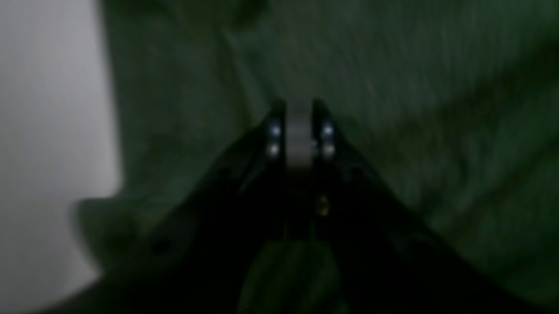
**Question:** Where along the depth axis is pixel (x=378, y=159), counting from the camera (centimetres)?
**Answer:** 13.3

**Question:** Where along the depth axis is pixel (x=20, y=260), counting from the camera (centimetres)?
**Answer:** 18.5

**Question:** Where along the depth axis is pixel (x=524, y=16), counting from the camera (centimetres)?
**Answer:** 11.6

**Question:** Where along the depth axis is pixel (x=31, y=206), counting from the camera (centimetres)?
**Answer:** 17.9

